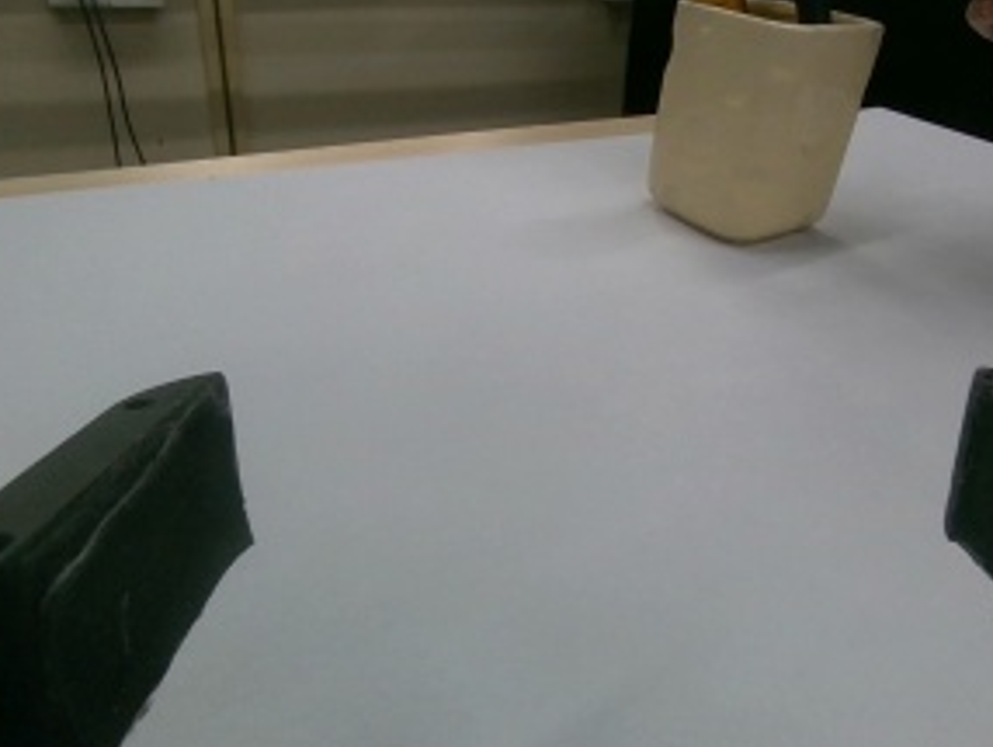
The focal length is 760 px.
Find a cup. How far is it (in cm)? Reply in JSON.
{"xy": [765, 71], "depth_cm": 34.6}
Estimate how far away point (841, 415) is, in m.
0.277
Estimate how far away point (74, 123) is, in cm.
130.5
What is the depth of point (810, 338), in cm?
32.2
